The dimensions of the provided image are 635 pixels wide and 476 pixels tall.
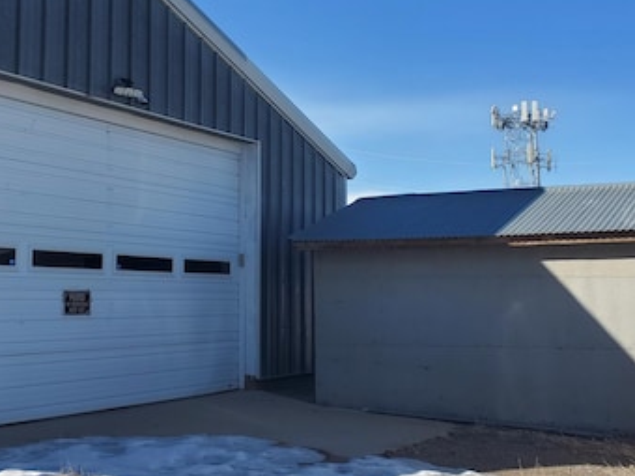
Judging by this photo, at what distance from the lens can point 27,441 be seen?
8.68 metres

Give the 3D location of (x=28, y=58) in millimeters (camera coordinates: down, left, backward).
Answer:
(-2086, 3361, -9739)

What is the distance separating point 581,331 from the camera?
10.1 metres

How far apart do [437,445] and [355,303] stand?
10.3 feet

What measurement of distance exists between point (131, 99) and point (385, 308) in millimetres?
4441

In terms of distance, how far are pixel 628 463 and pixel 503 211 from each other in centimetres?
427

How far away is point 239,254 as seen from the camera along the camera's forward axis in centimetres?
1334

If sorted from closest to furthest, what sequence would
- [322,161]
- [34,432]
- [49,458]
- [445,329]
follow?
1. [49,458]
2. [34,432]
3. [445,329]
4. [322,161]

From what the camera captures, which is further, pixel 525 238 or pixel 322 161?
pixel 322 161

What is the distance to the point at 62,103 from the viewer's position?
411 inches

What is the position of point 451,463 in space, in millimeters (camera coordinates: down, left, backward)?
(2180, -1287, -8029)

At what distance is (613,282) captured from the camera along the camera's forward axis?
32.7 feet

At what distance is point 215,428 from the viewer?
996cm

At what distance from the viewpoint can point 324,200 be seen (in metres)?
15.6

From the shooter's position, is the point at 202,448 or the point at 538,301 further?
the point at 538,301

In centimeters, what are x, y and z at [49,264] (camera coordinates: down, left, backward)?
(32, 330, -1026)

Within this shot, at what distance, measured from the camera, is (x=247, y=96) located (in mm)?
13417

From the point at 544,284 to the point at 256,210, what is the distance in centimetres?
495

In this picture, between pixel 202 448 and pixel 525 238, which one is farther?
pixel 525 238

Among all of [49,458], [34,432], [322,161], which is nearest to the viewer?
[49,458]

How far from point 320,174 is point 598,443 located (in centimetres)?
777

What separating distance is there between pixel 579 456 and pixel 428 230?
385 centimetres

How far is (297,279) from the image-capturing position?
14.5 meters
